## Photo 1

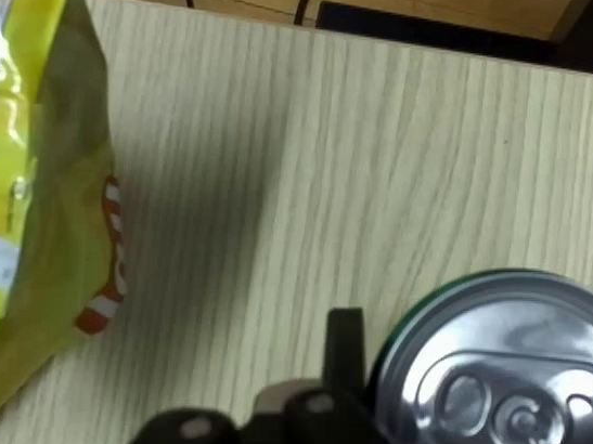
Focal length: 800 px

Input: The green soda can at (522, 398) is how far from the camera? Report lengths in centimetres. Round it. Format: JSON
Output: {"answer_cm": 13}
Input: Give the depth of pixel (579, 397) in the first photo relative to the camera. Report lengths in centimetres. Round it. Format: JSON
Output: {"answer_cm": 13}
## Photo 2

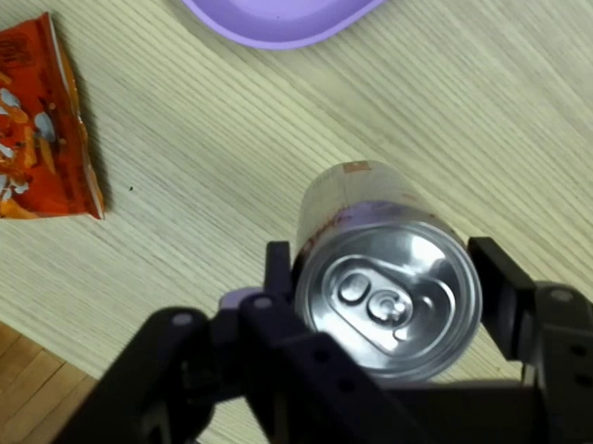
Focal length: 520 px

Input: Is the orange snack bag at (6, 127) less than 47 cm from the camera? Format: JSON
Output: {"answer": true}
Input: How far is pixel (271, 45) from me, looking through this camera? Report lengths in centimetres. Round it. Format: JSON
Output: {"answer_cm": 27}
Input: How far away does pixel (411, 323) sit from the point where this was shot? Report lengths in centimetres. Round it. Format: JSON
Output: {"answer_cm": 15}
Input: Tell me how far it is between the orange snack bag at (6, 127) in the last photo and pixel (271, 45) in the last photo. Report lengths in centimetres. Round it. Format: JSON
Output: {"answer_cm": 15}
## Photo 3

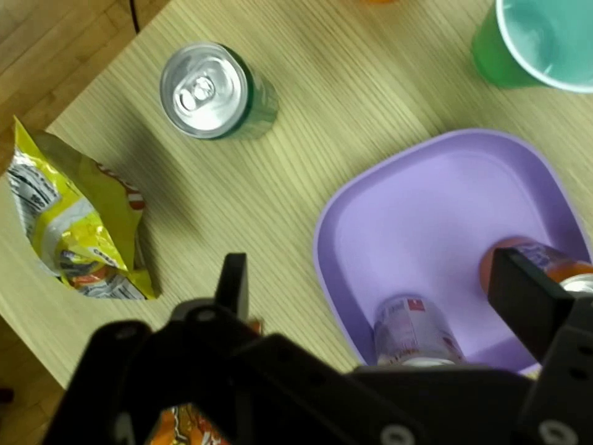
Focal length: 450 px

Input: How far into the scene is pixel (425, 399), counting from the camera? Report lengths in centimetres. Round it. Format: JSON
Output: {"answer_cm": 9}
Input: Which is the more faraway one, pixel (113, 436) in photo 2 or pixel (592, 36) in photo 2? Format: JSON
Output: {"answer": "pixel (592, 36) in photo 2"}
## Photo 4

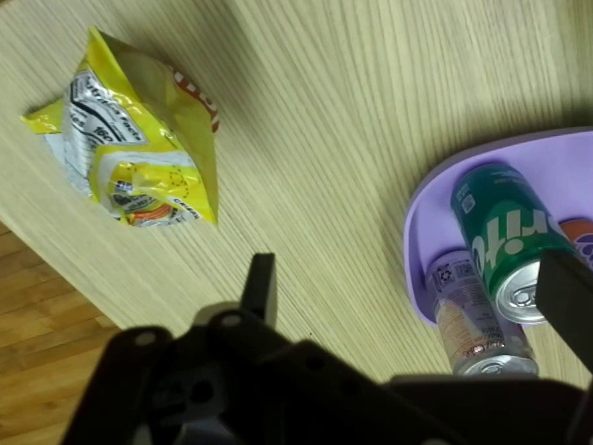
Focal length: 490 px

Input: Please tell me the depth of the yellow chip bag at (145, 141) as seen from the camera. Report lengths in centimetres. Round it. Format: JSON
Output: {"answer_cm": 25}
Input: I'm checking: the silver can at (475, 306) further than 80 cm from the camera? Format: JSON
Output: {"answer": false}
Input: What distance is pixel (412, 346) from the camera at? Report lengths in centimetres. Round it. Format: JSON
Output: {"answer_cm": 47}
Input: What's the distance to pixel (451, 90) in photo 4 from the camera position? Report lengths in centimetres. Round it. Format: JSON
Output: {"answer_cm": 32}
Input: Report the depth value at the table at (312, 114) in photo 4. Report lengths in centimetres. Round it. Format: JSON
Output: {"answer_cm": 33}
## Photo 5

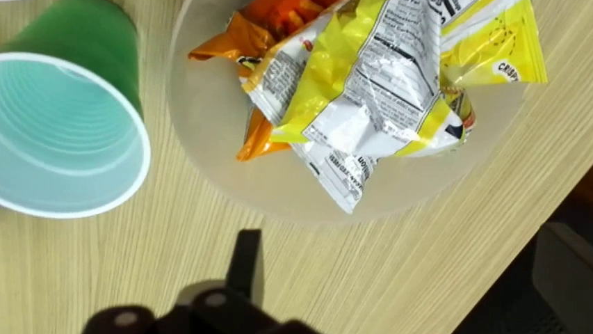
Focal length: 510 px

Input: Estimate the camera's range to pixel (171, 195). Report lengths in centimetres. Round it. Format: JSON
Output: {"answer_cm": 42}
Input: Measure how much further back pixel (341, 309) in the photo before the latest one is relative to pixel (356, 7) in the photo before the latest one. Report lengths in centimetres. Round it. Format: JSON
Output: {"answer_cm": 15}
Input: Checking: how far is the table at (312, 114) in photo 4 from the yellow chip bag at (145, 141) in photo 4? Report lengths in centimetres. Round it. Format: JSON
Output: {"answer_cm": 12}
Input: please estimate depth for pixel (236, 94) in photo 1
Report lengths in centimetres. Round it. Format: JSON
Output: {"answer_cm": 27}
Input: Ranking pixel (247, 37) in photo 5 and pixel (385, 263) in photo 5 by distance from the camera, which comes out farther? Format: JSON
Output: {"answer": "pixel (385, 263) in photo 5"}
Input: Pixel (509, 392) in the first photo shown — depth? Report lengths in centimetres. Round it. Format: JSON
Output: {"answer_cm": 13}
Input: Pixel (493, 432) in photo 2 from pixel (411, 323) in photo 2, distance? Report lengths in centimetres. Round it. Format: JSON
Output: {"answer_cm": 7}
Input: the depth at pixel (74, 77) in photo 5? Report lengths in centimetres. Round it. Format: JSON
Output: {"answer_cm": 32}
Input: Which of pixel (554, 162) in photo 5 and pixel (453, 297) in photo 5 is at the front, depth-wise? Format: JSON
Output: {"answer": "pixel (554, 162) in photo 5"}
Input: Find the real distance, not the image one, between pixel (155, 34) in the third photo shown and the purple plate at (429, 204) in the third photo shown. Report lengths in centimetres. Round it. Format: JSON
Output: {"answer_cm": 26}
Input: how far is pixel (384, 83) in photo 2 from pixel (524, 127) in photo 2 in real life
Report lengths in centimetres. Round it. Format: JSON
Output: {"answer_cm": 9}
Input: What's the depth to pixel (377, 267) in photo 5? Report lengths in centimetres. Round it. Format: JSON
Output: {"answer_cm": 50}
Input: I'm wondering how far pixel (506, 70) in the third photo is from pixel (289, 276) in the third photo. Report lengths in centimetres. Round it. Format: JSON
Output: {"answer_cm": 22}
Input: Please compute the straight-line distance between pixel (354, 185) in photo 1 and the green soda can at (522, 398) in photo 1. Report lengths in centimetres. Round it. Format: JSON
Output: {"answer_cm": 14}
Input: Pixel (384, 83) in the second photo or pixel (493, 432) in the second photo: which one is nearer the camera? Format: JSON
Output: {"answer": "pixel (493, 432) in the second photo"}
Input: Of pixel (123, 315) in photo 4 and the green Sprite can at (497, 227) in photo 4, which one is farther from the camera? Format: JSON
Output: {"answer": "pixel (123, 315) in photo 4"}
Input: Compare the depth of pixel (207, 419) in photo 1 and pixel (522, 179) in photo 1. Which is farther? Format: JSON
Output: {"answer": "pixel (522, 179) in photo 1"}
